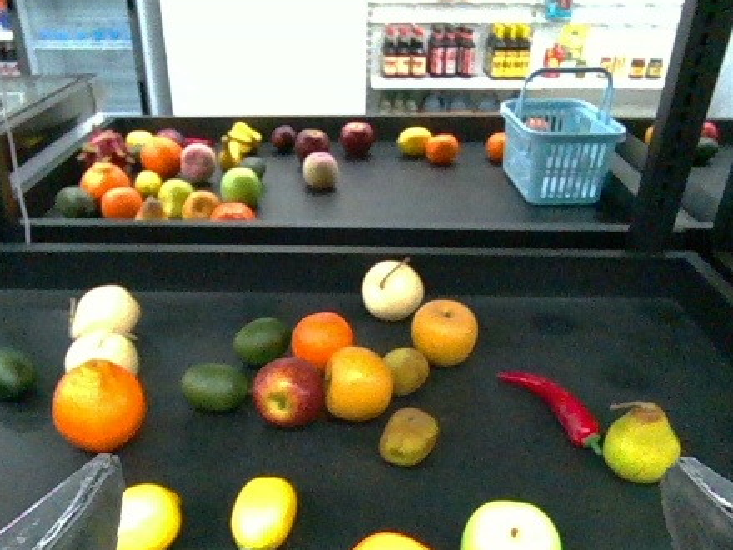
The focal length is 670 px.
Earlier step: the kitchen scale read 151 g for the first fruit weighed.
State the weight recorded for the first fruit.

The first fruit weighed 151 g.

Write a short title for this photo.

Robot Gripper Over a Fruit Display

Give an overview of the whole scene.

Assorted fruit and a chili pepper are spread over a dark display surface in what looks like a shop, with gripper fingers at the bottom corners. Behind it, another dark display holds more fruit and a blue basket. Bottles and jars stand on a lit white shelf in the background.

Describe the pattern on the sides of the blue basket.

The sides of the blue basket have a grid of open slots.

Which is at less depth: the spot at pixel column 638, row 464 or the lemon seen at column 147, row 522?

The lemon seen at column 147, row 522

